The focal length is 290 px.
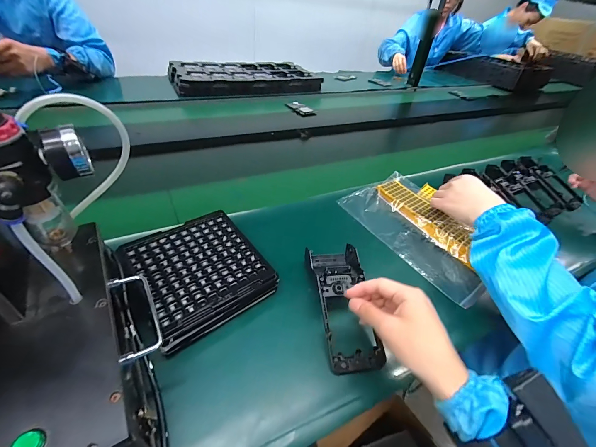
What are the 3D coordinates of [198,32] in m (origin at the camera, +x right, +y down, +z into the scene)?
(-0.716, -1.382, 2.061)

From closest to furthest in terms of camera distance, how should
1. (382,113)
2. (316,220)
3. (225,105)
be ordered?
1. (316,220)
2. (225,105)
3. (382,113)

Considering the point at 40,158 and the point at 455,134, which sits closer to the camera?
the point at 40,158

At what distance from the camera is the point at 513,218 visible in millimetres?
390

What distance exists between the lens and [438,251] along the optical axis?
1.725 ft

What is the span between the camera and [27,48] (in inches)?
32.02

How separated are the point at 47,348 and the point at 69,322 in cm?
2.3

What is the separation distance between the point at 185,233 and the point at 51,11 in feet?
3.88

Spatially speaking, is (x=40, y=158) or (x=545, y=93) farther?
(x=545, y=93)

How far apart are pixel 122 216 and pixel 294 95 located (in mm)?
905

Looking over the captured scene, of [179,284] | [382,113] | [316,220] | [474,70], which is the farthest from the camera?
[474,70]

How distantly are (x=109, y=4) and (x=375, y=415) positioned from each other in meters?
2.14

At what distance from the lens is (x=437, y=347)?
10.54 inches

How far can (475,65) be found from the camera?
1.77 m

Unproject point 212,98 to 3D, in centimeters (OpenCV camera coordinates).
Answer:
(-31.4, -45.8, 104.7)

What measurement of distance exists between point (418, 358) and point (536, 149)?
2.848 ft

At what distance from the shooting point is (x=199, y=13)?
198.3 centimetres

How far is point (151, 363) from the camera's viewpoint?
318 millimetres

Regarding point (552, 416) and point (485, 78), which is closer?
point (552, 416)

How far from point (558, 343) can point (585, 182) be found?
483mm

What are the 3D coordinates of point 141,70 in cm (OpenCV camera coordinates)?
(-100.5, -98.1, 183.3)

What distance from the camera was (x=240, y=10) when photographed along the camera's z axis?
85.74 inches

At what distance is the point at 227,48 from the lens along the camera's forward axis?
2264mm
